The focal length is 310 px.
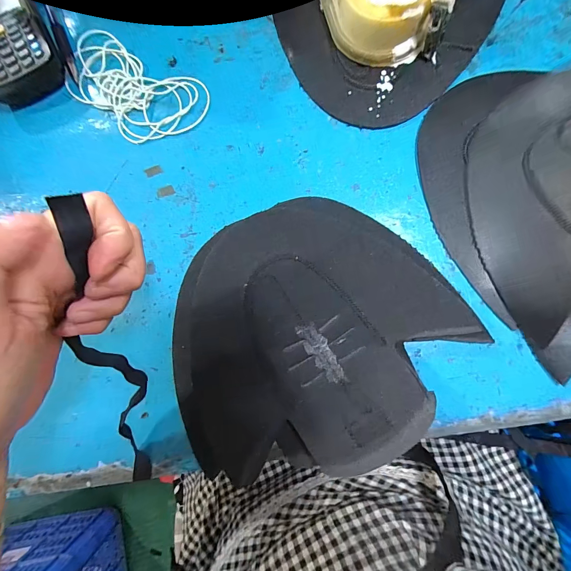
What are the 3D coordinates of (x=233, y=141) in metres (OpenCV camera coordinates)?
(-0.044, -0.122, 0.265)

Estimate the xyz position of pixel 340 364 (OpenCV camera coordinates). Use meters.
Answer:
(0.041, 0.058, 0.230)

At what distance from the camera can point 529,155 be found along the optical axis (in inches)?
9.43

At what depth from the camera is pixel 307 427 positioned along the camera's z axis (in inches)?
9.09

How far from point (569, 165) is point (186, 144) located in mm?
293

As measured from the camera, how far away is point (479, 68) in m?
0.263

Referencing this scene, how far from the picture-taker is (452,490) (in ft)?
0.999

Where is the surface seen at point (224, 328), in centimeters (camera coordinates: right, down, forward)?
(-4.6, 3.2, 23.5)

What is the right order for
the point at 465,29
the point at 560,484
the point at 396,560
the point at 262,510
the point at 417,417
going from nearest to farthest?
the point at 417,417, the point at 396,560, the point at 465,29, the point at 262,510, the point at 560,484

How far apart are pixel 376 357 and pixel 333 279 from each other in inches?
2.59

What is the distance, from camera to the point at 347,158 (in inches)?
10.31

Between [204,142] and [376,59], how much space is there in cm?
15.8

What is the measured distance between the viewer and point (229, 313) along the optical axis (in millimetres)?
237

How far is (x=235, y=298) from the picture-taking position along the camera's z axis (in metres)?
0.239

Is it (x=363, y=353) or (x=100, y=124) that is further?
(x=100, y=124)

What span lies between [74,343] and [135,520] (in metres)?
1.093

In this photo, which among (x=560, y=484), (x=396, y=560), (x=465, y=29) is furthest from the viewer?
(x=560, y=484)

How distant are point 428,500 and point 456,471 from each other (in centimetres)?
6.7

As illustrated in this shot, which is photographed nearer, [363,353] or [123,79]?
[363,353]

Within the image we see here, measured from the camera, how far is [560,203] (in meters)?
0.227

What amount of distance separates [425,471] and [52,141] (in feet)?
1.504

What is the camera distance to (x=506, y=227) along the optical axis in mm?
244

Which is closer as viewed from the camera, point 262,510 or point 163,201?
point 163,201
